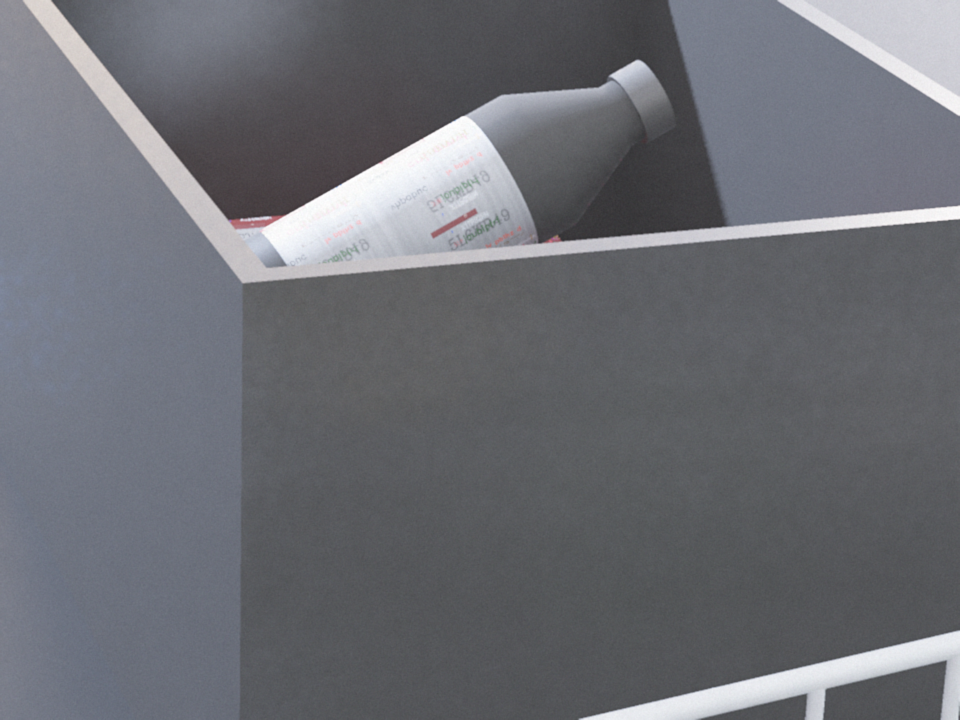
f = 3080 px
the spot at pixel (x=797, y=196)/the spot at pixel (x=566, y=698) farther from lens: the spot at pixel (x=797, y=196)
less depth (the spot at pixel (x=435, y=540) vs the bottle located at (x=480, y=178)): the spot at pixel (x=435, y=540)
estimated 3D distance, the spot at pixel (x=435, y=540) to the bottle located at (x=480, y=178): 23.7 cm
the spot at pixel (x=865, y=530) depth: 101.9 cm
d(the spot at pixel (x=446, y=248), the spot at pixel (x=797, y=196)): 15.2 cm
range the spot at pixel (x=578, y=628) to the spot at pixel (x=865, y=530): 10.3 cm
